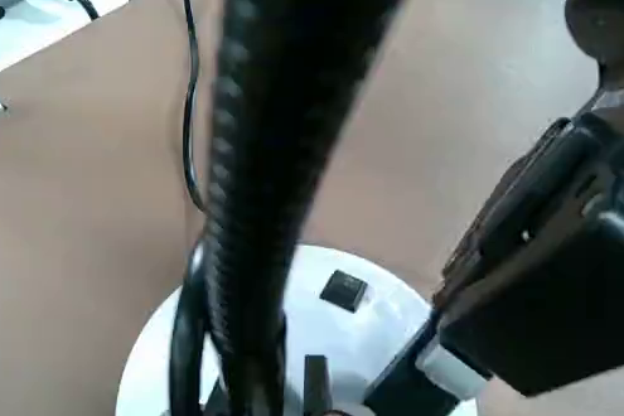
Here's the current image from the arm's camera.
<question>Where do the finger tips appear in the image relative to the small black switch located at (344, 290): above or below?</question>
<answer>below</answer>
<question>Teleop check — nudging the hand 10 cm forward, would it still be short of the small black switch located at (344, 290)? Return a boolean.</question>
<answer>false</answer>
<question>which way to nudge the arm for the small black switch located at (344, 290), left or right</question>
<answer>right</answer>
